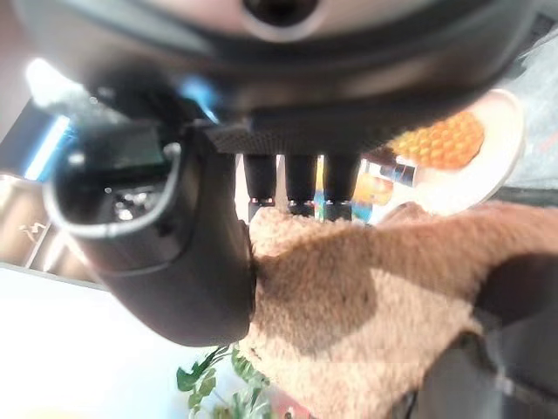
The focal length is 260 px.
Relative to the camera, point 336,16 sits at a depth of 1.5 in.
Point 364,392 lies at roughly 3.3 in from the camera.
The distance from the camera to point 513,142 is 13.4 in.
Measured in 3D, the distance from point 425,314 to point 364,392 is 1.2 in.
